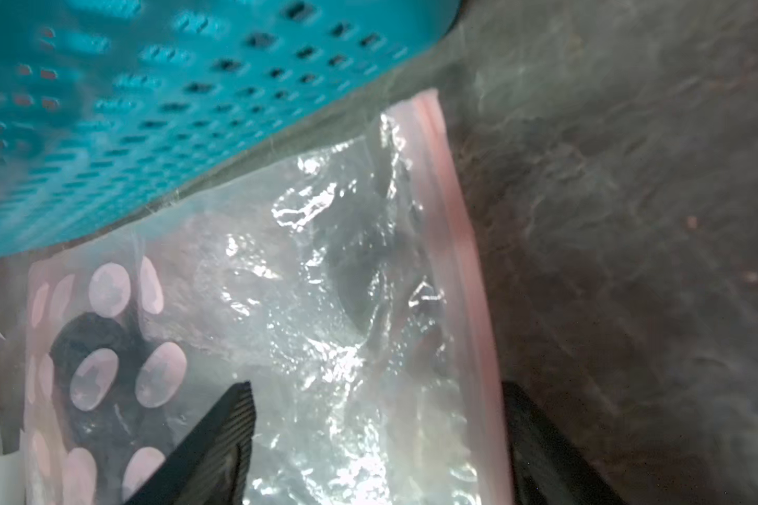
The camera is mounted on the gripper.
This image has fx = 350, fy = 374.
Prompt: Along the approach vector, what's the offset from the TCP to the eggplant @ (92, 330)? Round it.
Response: 9 cm

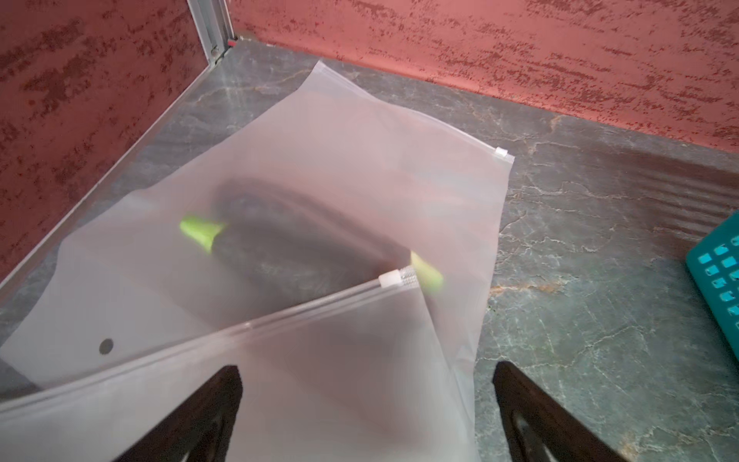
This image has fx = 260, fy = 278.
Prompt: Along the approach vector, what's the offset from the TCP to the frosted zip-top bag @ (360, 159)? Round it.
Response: 19 cm

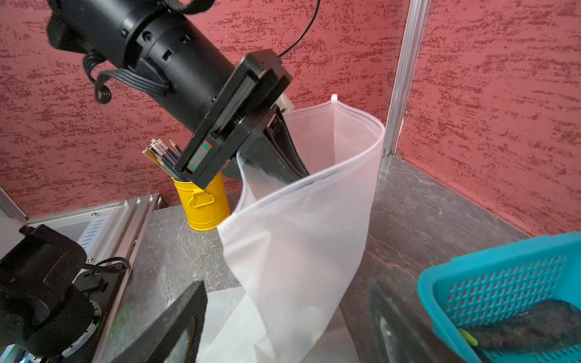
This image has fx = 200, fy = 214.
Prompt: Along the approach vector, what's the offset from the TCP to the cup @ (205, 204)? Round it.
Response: 27 cm

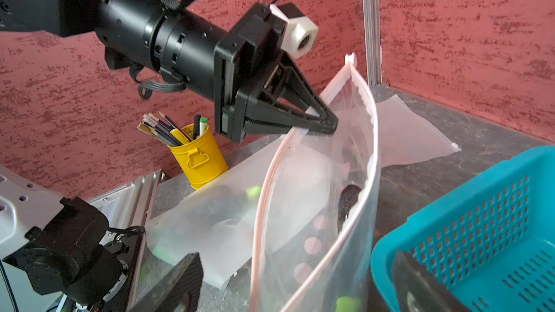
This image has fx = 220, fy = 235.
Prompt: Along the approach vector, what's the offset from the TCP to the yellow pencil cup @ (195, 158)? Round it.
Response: 34 cm

